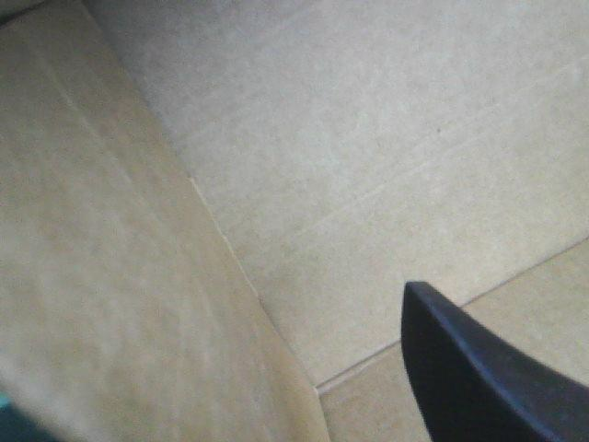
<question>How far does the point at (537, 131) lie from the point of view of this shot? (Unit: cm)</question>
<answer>21.1</answer>
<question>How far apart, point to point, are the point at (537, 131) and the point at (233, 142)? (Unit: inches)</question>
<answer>5.5</answer>
